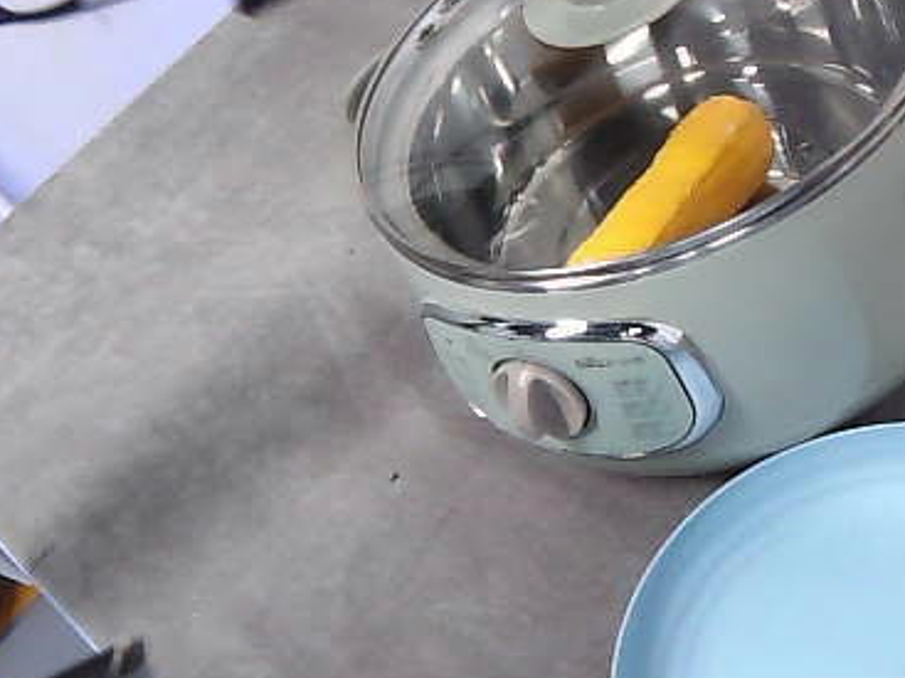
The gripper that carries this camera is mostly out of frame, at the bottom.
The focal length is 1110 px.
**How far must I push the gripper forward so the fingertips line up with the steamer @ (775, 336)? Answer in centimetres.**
26.2 centimetres.

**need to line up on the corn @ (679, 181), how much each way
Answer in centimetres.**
Right: 5.5 centimetres, up: 1.2 centimetres.

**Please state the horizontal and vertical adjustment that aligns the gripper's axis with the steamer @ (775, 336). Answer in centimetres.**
Right: 8.0 centimetres, down: 3.0 centimetres.

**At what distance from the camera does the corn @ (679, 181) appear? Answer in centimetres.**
46.0 centimetres.

